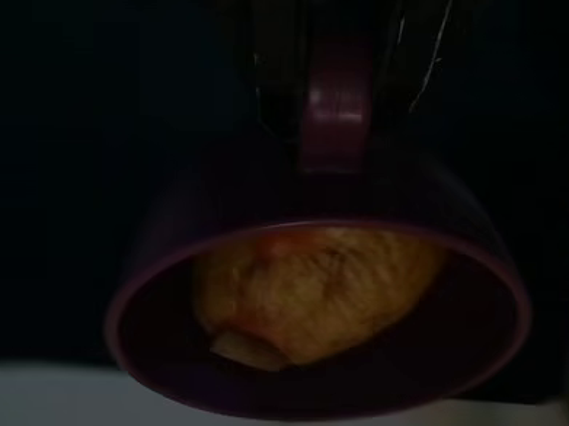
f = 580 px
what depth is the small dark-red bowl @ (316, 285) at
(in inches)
about 5.2 inches
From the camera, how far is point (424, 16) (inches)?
about 2.7 inches
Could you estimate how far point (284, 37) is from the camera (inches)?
about 2.7 inches
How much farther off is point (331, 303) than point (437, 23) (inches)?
about 2.5 inches
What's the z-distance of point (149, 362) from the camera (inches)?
about 6.0 inches
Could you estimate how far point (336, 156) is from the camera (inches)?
about 3.4 inches
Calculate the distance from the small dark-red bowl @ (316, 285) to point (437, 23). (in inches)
about 2.9 inches
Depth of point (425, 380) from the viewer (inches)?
about 6.1 inches
